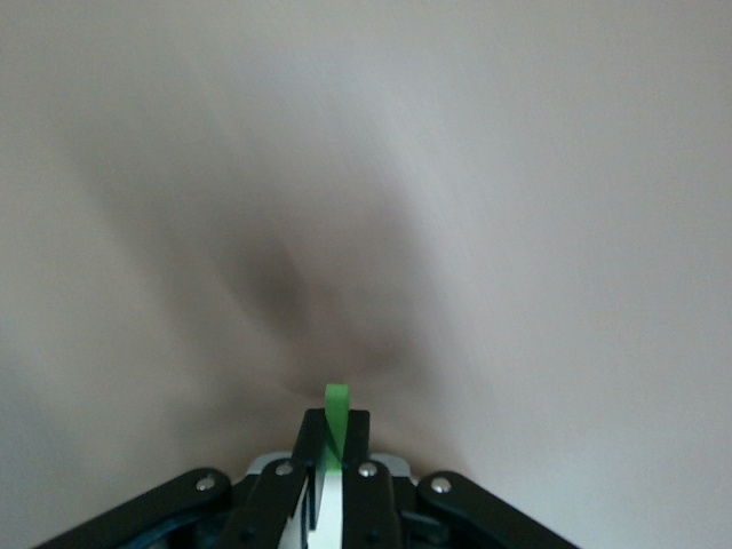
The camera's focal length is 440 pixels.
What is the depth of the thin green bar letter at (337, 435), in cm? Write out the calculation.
Physical size ≈ 3.1 cm
Opposite edges: (337, 384), (337, 470)
Apparent size = 470 - 384 = 86 px
Depth = focal length * physical size / apparent size = 440 * 3.1 / 86 = 15.9 cm
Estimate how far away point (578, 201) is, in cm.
18.9
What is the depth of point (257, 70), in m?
0.18
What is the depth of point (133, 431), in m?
0.20
